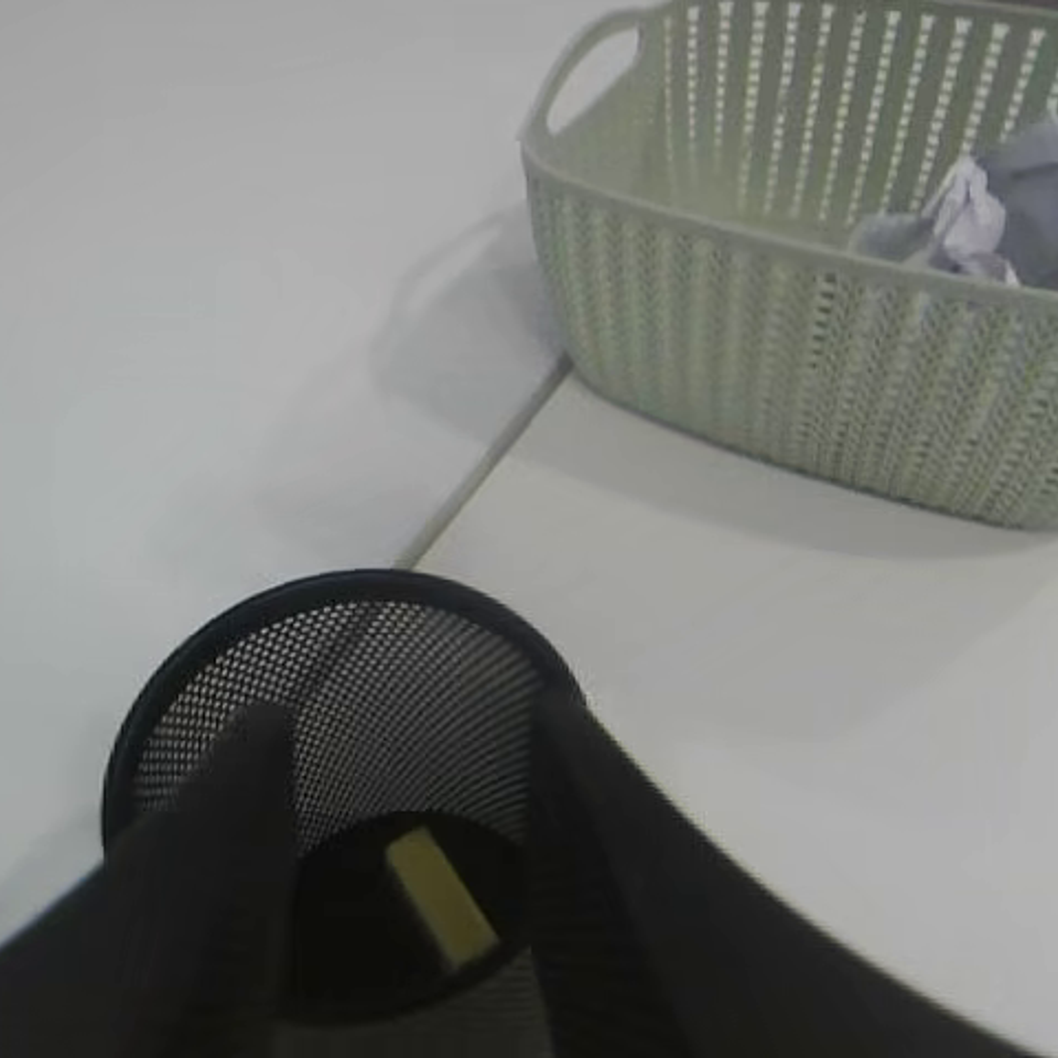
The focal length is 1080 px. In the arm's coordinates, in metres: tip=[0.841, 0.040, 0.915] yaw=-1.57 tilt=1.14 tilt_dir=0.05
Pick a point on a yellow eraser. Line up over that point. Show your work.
Yellow eraser: pixel (450, 915)
Going straight down, the gripper lands at: (447, 964)
Error right in the picture ~ -0.004 m
Error up in the picture ~ 0.039 m
Picture right, in the arm's axes = (cos(yaw), sin(yaw)) = (cos(-1.57), sin(-1.57)) = (0.001, -1.000)
Picture up, in the arm's axes = (-sin(yaw), cos(yaw)) = (1.000, 0.001)
Move = error right * picture right + error up * picture up = -0.004 * (0.001, -1.000) + 0.039 * (1.000, 0.001) = (0.039, 0.004) m
New position = tip + move = (0.841, 0.040) + (0.039, 0.004) = (0.880, 0.044) m
Length of the move = sqrt(0.039**2 + 0.004**2) = 0.039 m
Already lined up (within 0.02 m)? 0.039 >= 0.02, so no
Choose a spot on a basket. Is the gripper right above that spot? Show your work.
Basket: pixel (858, 408)
Going straight down, the gripper lands at: (447, 964)
Error right in the picture ~ 0.118 m
Error up in the picture ~ 0.173 m
Picture right, in the arm's axes = (cos(yaw), sin(yaw)) = (cos(-1.57), sin(-1.57)) = (0.001, -1.000)
Picture up, in the arm's axes = (-sin(yaw), cos(yaw)) = (1.000, 0.001)
Move = error right * picture right + error up * picture up = 0.118 * (0.001, -1.000) + 0.173 * (1.000, 0.001) = (0.173, -0.118) m
New position = tip + move = (0.841, 0.040) + (0.173, -0.118) = (1.014, -0.078) m
Length of the move = sqrt(0.173**2 + (-0.118)**2) = 0.209 m
Lined up (within 0.02 m)? 0.209 >= 0.02, so no
